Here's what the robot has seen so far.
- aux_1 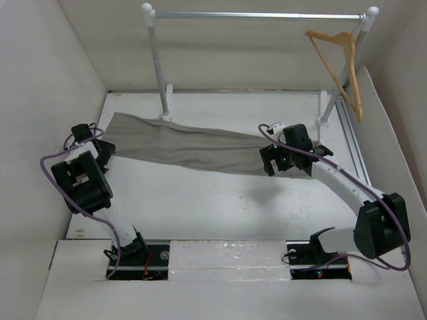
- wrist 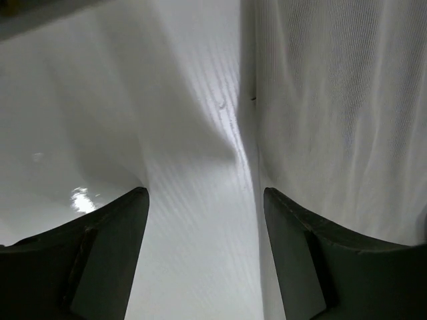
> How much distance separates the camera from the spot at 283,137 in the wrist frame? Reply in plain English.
Estimated at 16.2 centimeters.
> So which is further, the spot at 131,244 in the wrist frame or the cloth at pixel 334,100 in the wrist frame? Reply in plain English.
The cloth at pixel 334,100 in the wrist frame, it's more distant.
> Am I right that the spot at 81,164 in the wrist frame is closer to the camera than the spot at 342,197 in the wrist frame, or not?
yes
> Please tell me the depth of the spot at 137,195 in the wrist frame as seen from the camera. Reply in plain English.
Roughly 12.9 centimeters from the viewpoint.
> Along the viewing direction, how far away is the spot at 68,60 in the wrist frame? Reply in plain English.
About 11.1 centimeters from the camera.
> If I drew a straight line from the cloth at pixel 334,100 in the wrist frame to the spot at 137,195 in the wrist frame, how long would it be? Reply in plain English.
Approximately 12.9 centimeters.
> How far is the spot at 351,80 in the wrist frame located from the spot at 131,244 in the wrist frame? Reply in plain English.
Roughly 15.4 centimeters.
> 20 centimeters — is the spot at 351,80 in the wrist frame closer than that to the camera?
yes
